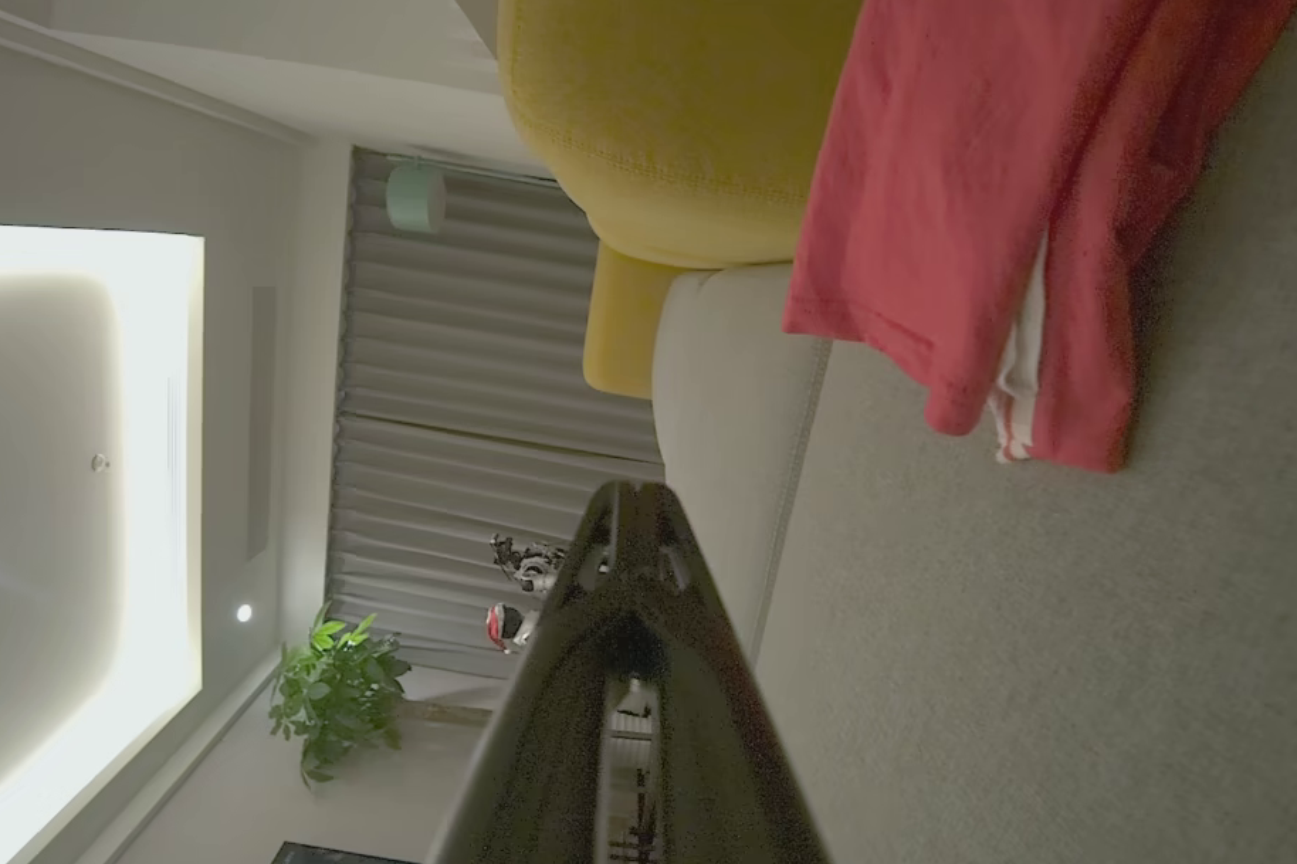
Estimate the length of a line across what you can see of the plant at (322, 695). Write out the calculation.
True span ~ 60.3 cm
Edge pixels: (273, 688), (395, 706)
Apparent span = sqrt((395 - 273)**2 + (706 - 688)**2) = 123 px
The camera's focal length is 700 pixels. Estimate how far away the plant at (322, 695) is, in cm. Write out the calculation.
Depth = focal length * true span / apparent span = 700 * 60.3 / 123 = 343.2 cm
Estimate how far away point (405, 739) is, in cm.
367.9
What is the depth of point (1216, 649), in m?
0.157
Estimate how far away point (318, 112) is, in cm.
265.6
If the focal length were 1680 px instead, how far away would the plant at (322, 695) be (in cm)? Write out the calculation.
Depth = focal length * true span / apparent span = 1680 * 60.3 / 123 = 823.6 cm
